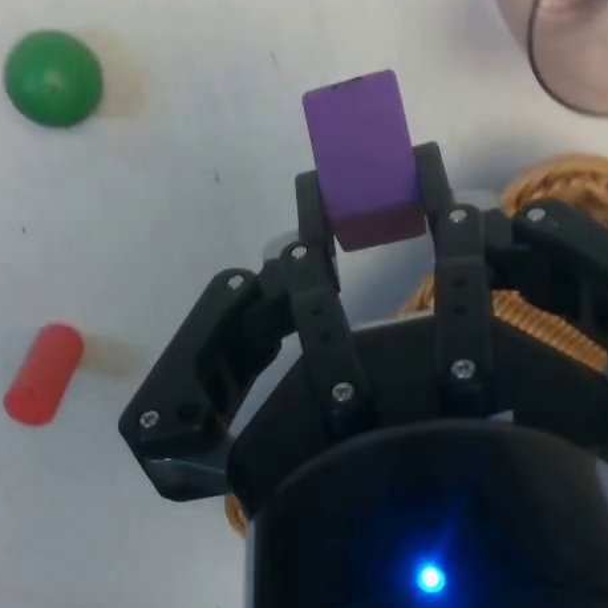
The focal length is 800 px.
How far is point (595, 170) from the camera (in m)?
0.35
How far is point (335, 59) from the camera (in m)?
0.39
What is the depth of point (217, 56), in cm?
38.8
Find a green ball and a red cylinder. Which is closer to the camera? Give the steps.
Green ball: pixel (53, 73), depth ≈ 36.2 cm
Red cylinder: pixel (33, 397), depth ≈ 44.3 cm
Compare the depths: 36.2 < 44.3
Closer to the camera: green ball
